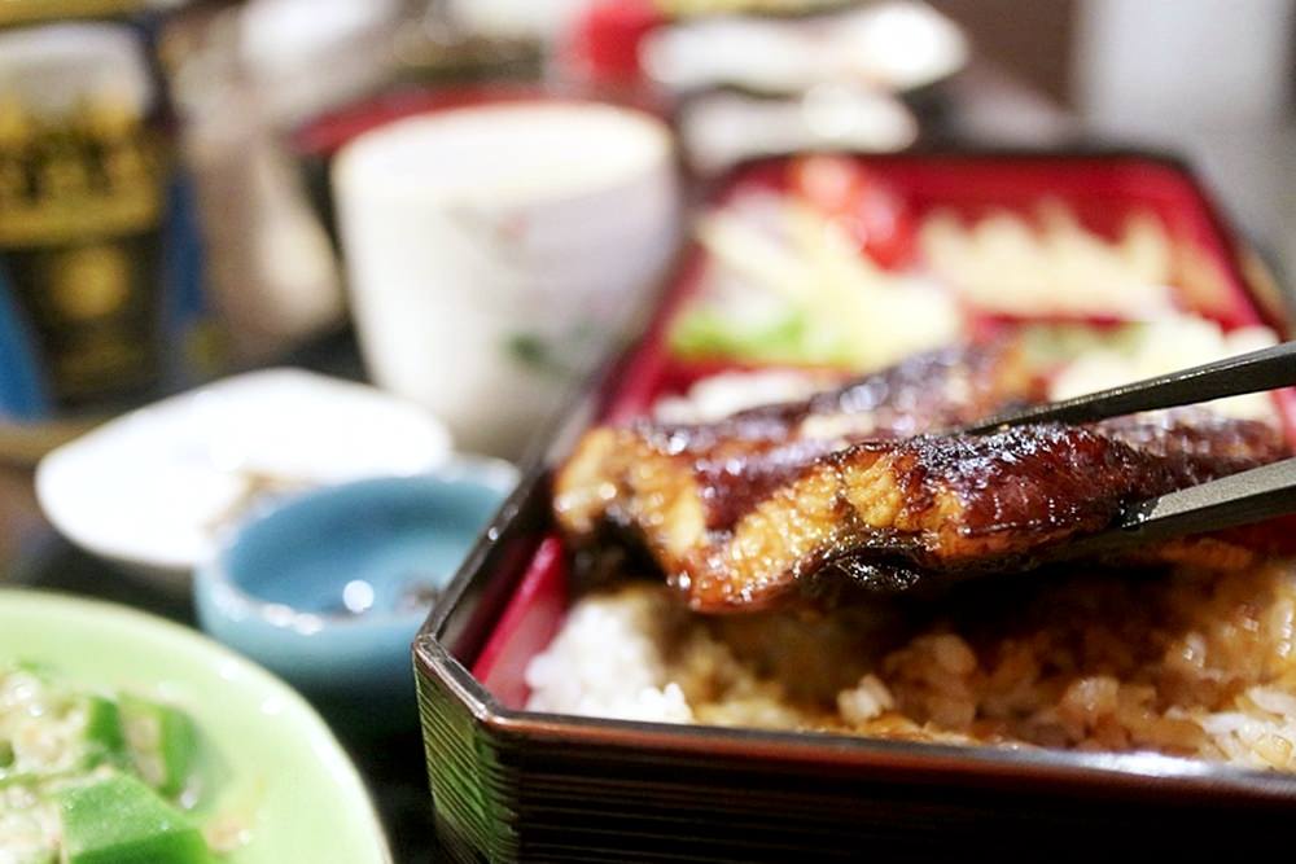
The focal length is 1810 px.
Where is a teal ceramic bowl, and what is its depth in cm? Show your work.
Position in the image: (350, 582)
Opposite edges: (249, 654), (511, 465)
Apparent span = √((511 - 249)² + (654 - 465)²) = 323 px
Physical span ≈ 6.1 cm
Distance = focal length × physical span / apparent span = 1810 × 6.1 / 323 = 34.2 cm
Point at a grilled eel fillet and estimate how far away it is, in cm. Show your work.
Position in the image: (881, 485)
Opposite edges: (560, 516), (1286, 448)
Apparent span = √((1286 - 560)² + (516 - 448)²) = 729 px
Physical span ≈ 11.3 cm
Distance = focal length × physical span / apparent span = 1810 × 11.3 / 729 = 28.1 cm
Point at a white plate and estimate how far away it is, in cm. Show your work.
Position in the image: (215, 463)
Opposite edges: (44, 509), (421, 408)
Apparent span = √((421 - 44)² + (509 - 408)²) = 390 px
Physical span ≈ 8.4 cm
Distance = focal length × physical span / apparent span = 1810 × 8.4 / 390 = 39.0 cm
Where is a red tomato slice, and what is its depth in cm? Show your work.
Position in the image: (857, 205)
Opposite edges: (797, 158), (913, 250)
Apparent span = √((913 - 797)² + (250 - 158)²) = 148 px
Physical span ≈ 3.9 cm
Distance = focal length × physical span / apparent span = 1810 × 3.9 / 148 = 47.7 cm
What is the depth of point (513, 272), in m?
0.39
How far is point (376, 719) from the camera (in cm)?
31.9
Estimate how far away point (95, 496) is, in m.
0.37
